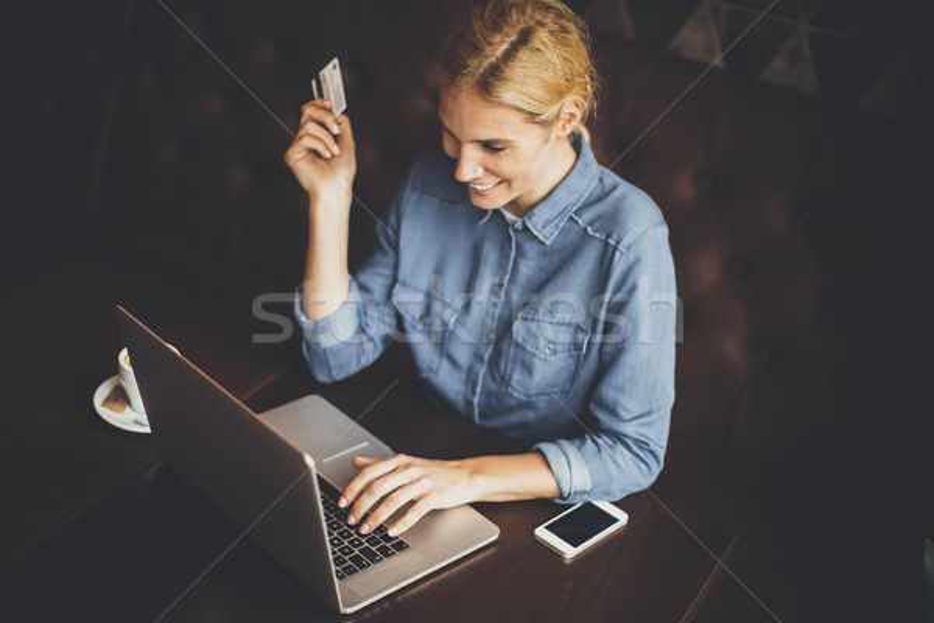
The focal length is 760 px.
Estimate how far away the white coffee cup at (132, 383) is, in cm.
94.8
